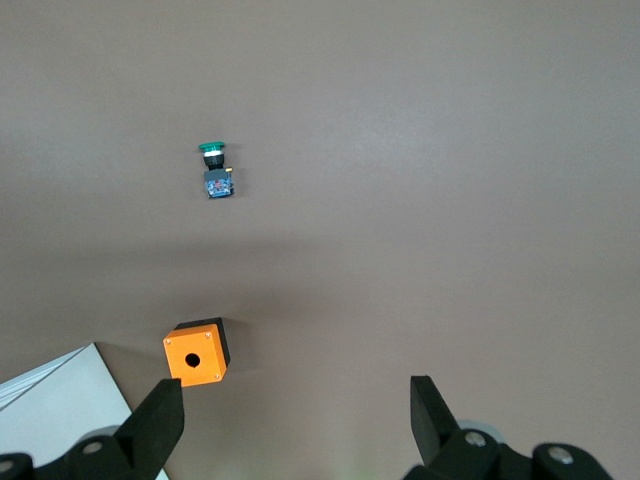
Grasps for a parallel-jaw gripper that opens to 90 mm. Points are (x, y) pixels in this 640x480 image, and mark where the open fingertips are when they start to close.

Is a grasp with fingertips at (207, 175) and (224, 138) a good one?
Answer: No

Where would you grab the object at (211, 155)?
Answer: [[200, 173], [239, 167]]

